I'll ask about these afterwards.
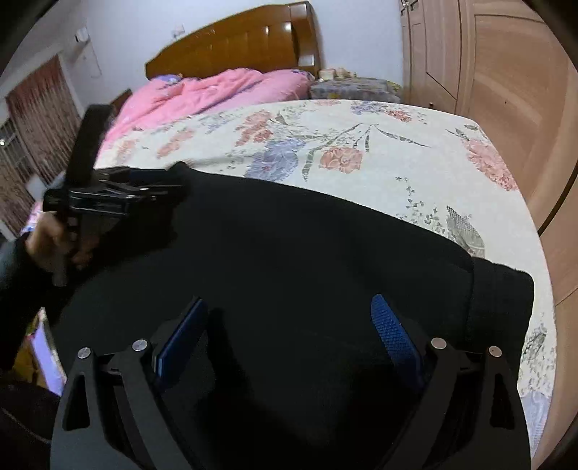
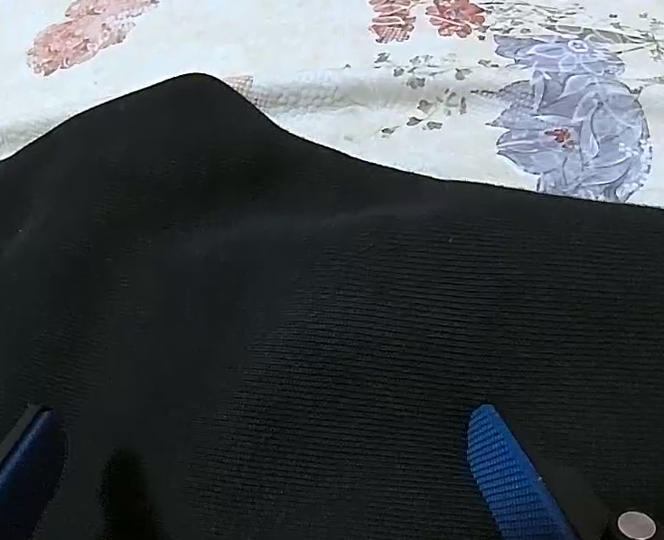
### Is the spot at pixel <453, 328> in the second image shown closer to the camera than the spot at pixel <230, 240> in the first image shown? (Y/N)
Y

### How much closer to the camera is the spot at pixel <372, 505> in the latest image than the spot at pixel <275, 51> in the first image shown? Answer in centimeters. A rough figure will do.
102

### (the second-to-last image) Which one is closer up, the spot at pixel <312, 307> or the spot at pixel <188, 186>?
spot at pixel <312, 307>

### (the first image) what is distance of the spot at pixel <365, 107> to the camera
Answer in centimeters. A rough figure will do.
30

